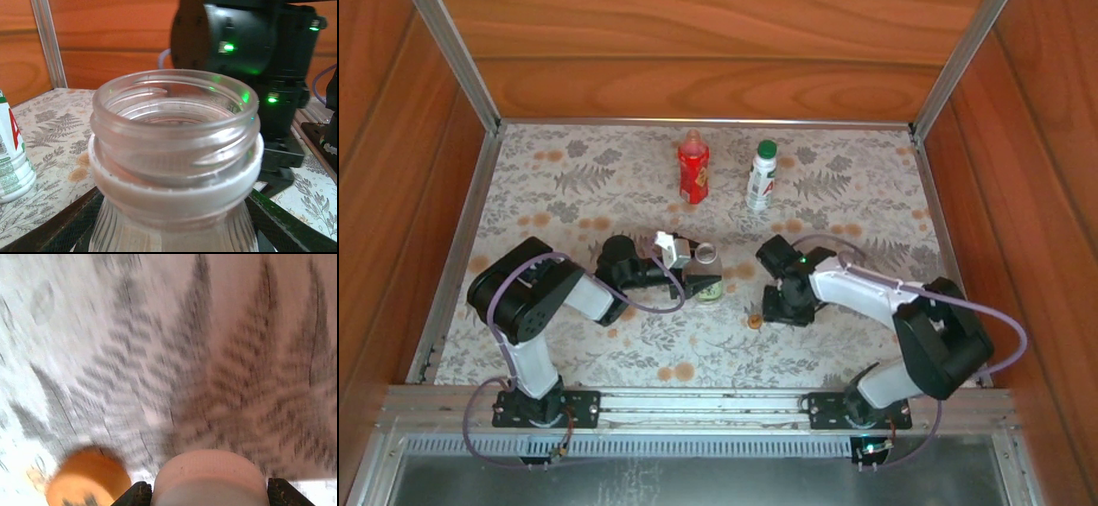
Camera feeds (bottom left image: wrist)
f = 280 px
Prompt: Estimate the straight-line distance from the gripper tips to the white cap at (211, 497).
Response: around 1.4 cm

